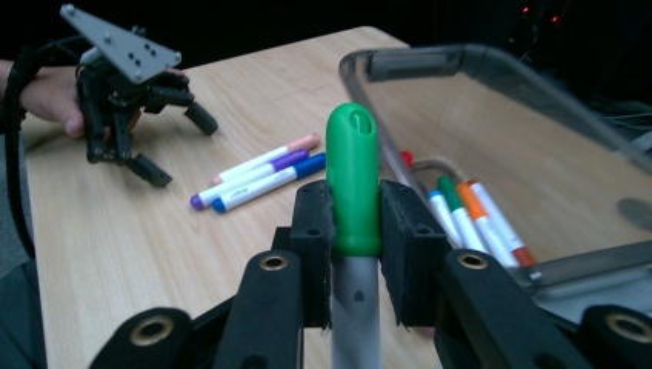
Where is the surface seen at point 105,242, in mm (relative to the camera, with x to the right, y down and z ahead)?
(-198, 52, 298)

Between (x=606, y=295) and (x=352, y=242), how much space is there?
161mm

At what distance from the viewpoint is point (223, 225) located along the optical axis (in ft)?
1.040

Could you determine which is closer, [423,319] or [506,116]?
[423,319]

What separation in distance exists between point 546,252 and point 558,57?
1871 mm

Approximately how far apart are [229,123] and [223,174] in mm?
111

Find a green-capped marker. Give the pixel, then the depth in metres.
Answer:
(352,174), 0.105 metres

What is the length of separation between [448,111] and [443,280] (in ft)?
1.047

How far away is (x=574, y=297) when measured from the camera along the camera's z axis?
0.543ft

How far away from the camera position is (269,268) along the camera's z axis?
0.223 ft

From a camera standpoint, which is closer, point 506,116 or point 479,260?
point 479,260

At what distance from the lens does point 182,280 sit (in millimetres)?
275

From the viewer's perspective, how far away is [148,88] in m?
0.346

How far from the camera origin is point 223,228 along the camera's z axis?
31.4 cm

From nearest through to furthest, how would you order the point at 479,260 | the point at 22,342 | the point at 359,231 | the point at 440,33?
the point at 479,260, the point at 359,231, the point at 22,342, the point at 440,33

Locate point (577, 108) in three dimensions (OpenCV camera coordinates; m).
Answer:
(0.187, -0.057, 0.246)

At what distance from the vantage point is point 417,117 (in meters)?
0.355

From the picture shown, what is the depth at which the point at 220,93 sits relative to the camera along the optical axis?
0.481 m
